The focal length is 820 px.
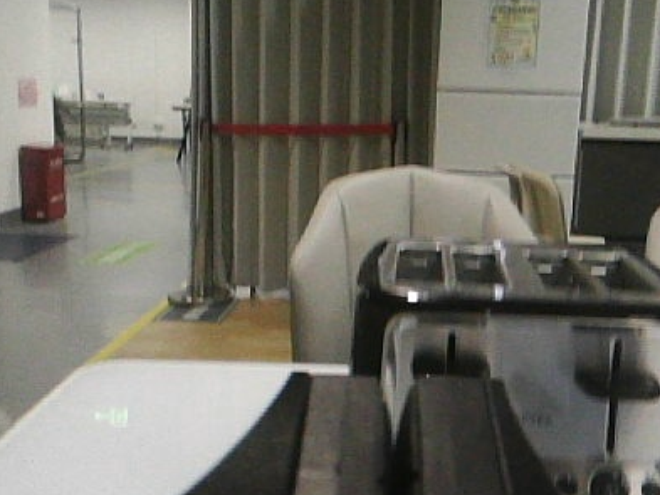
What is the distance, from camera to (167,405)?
834 millimetres

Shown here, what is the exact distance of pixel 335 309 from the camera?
1.462 metres

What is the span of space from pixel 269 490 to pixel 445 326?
495 millimetres

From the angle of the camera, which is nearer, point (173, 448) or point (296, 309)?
point (173, 448)

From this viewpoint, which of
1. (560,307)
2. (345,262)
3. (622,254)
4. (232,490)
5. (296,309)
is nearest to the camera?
(232,490)

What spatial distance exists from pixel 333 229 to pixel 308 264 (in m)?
0.125

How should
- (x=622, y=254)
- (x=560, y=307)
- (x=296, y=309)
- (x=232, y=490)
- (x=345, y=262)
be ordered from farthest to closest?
(x=345, y=262) → (x=296, y=309) → (x=622, y=254) → (x=560, y=307) → (x=232, y=490)

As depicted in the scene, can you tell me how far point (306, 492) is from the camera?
87 mm

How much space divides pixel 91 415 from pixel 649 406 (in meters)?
0.516

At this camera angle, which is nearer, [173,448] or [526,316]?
[526,316]

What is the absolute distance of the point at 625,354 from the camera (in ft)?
1.834

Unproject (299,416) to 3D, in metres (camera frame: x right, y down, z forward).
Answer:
(-0.004, 0.021, 0.103)

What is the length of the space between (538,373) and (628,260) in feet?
0.658

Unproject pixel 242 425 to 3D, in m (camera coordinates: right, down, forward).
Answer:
(-0.081, 0.167, 0.784)

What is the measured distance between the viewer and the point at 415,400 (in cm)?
10.8

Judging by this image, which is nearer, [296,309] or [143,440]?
[143,440]

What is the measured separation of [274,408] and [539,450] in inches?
20.32

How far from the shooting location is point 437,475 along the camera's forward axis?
90 millimetres

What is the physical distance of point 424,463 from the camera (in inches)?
3.64

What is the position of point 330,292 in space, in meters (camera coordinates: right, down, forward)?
(0.000, 0.081, 1.478)

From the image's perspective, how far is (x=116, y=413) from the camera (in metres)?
0.816

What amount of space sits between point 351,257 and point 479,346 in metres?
1.012

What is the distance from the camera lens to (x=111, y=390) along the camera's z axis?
0.874m
